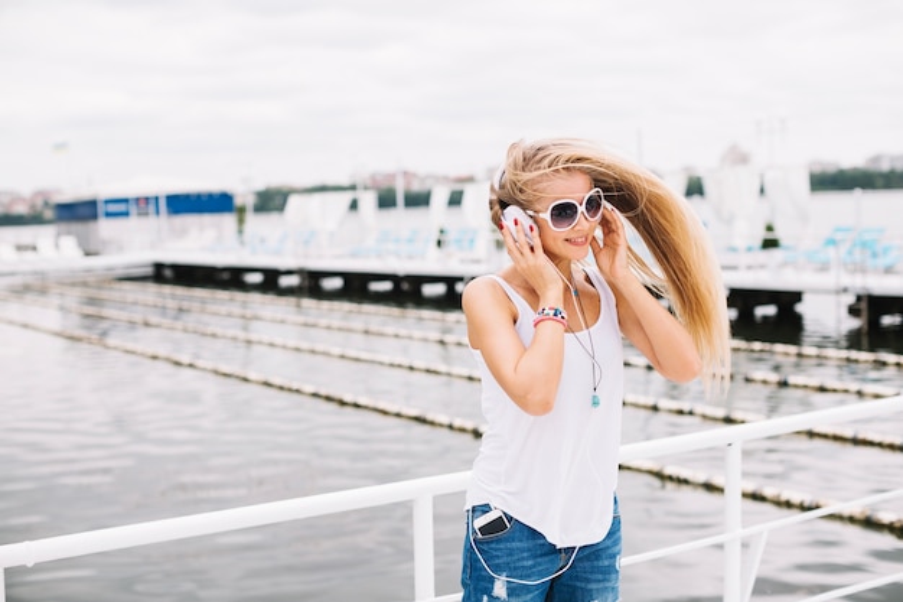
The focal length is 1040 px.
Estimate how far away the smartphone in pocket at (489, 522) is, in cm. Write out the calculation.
Opposite edges: (473, 531), (507, 516)
Physical size ~ 7.1 cm
Size in the image = sqrt((507 - 473)**2 + (531 - 516)**2) = 37 px
Depth = focal length * physical size / size in the image = 1040 * 7.1 / 37 = 199.6 cm
